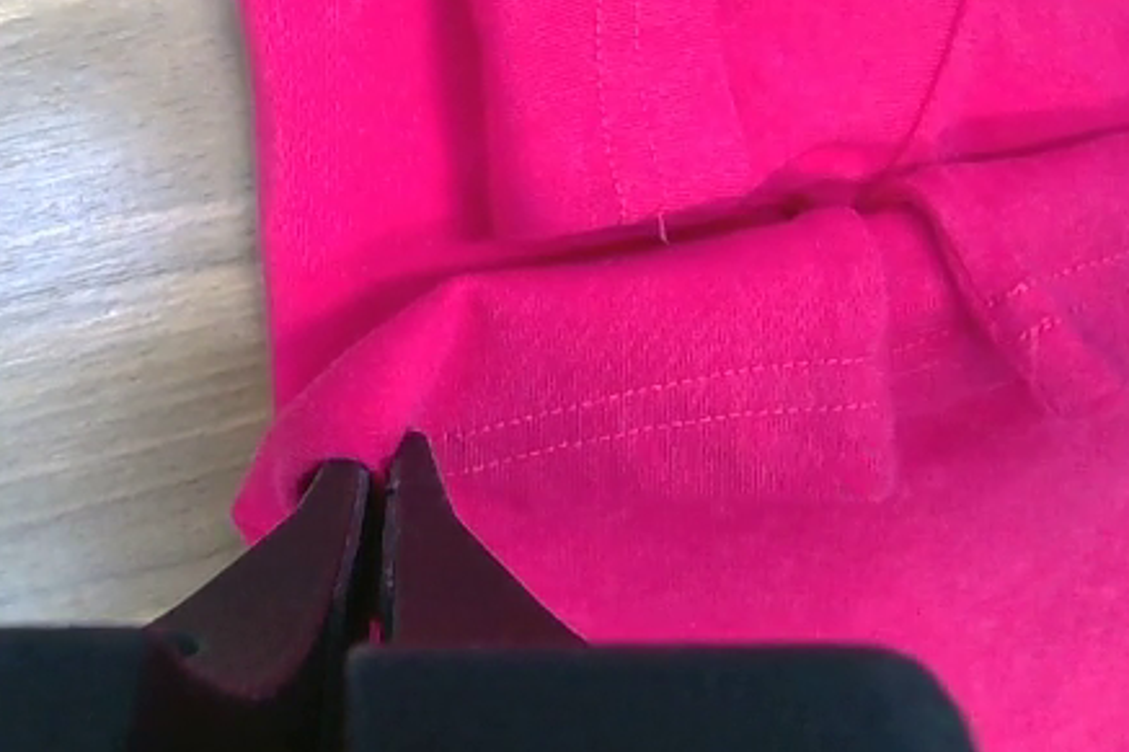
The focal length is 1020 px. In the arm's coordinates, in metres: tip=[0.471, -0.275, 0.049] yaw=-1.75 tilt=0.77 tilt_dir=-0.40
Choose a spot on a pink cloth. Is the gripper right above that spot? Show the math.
Pink cloth: pixel (750, 73)
Going straight down, the gripper lands at: (364, 427)
Error right in the image ≈ 0.063 m
Error up in the image ≈ 0.058 m
Image right, in the arm's axes = (cos(yaw), sin(yaw)) = (cos(-1.75), sin(-1.75)) = (-0.178, -0.984)
Image up, in the arm's axes = (-sin(yaw), cos(yaw)) = (0.984, -0.178)
Move = error right * image right + error up * image up = 0.063 * (-0.178, -0.984) + 0.058 * (0.984, -0.178) = (0.046, -0.072) m
New position = tip + move = (0.471, -0.275) + (0.046, -0.072) = (0.517, -0.347) m
Distance to move = sqrt(0.046^2 + (-0.072)^2) = 0.085 m
Lined up (within 0.02 m)? 0.085 >= 0.02, so no
